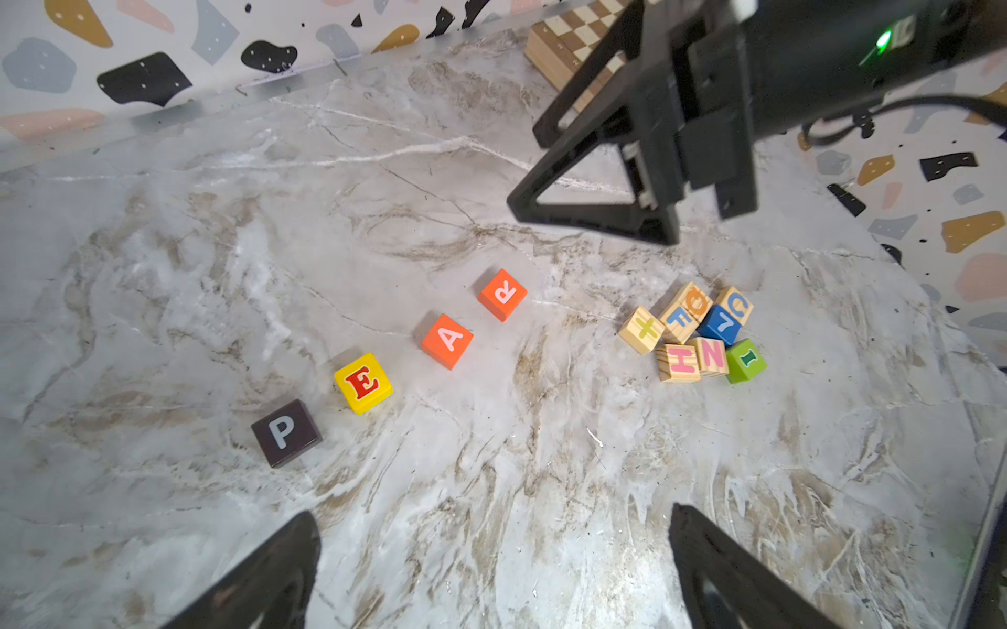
The physical width of the block at (446, 342) comes out to 29 millimeters.
The camera sees the cube at (746, 363) at a depth of 321 millimeters.
From the viewpoint of this photo, the block at (446, 342) is 266 millimeters away.
